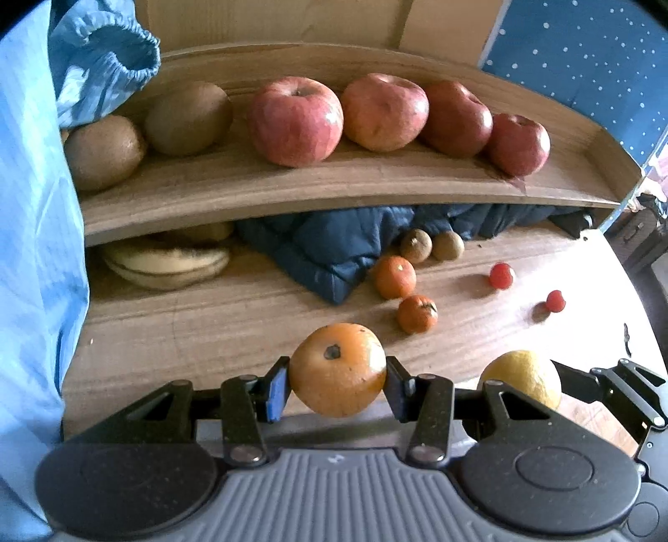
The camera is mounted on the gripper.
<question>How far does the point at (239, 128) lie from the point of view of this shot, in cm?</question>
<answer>That's 20.5cm.</answer>
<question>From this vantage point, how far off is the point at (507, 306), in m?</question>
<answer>Depth: 0.255m.</answer>
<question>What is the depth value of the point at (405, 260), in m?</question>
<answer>The point at (405, 260) sits about 0.228m away.</answer>
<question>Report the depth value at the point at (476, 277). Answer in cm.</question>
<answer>Looks like 26.5cm.</answer>
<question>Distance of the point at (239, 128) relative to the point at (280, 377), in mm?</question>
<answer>Around 186mm, point to point.</answer>
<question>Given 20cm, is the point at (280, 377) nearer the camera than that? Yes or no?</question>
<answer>Yes</answer>
